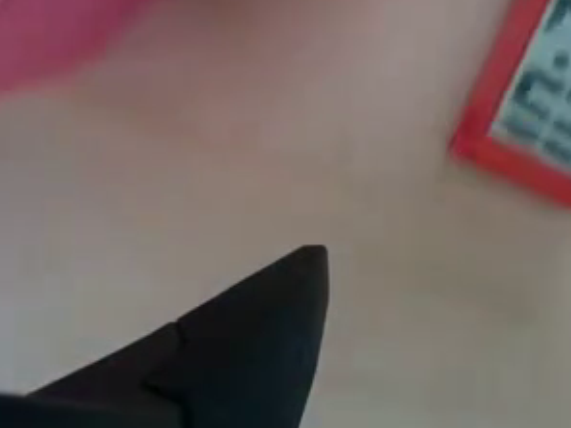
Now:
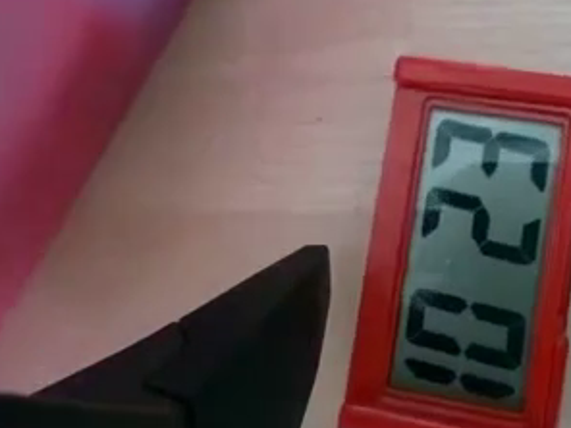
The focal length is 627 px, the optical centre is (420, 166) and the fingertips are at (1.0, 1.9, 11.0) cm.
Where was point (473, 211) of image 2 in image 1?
out of view
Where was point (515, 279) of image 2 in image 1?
out of view
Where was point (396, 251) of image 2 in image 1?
[525, 28]
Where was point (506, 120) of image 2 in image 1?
out of view
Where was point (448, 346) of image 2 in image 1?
[542, 114]
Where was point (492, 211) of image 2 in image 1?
out of view
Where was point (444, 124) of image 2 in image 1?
out of view
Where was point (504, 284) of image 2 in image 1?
out of view
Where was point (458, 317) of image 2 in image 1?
[554, 96]
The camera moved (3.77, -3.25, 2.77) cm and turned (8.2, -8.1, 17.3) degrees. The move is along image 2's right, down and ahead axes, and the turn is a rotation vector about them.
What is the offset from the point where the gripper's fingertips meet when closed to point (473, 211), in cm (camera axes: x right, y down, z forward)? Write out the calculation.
In image 1: out of view, so can't triangulate
Depth ≈ 10.7 cm
Right of the camera = (x − centre x) × depth ÷ focal length = (473 − 420) × 10.7 ÷ 627 = 0.9 cm
Down from the camera = (y − centre y) × depth ÷ focal length = (211 − 166) × 10.7 ÷ 627 = 0.8 cm
From the fingertips = (right, down, depth) − fingertips = (0.9, 0.8, 10.7) − (1.0, 1.9, 11.0) = (-0.1, -1.1, -0.3) cm
Is that point where the fingertips would close? maybe
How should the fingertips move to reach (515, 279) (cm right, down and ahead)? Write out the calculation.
In image 1: out of view, so can't triangulate
Depth ≈ 10.4 cm
Right of the camera = (x − centre x) × depth ÷ focal length = (515 − 420) × 10.4 ÷ 627 = 1.6 cm
Down from the camera = (y − centre y) × depth ÷ focal length = (279 − 166) × 10.4 ÷ 627 = 1.9 cm
From the fingertips = (right, down, depth) − fingertips = (1.6, 1.9, 10.4) − (1.0, 1.9, 11.0) = (0.6, 0.0, -0.6) cm
Is that point where the fingertips would close? yes
